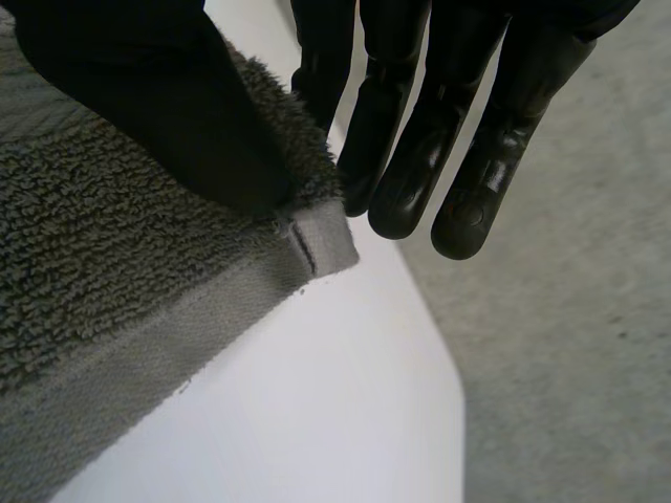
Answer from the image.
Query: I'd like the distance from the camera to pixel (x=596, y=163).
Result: Approx. 46.8 cm
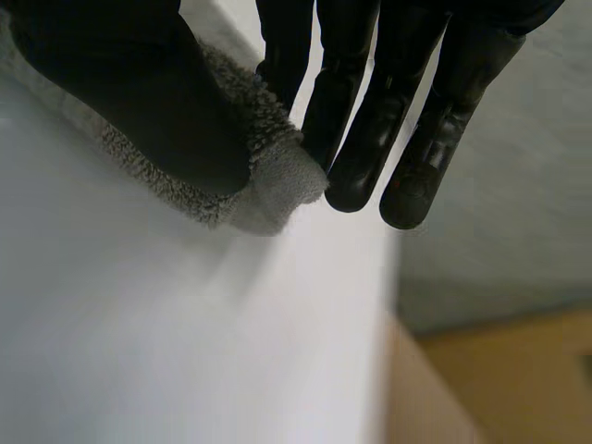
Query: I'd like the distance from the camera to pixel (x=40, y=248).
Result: Approx. 10.7 cm
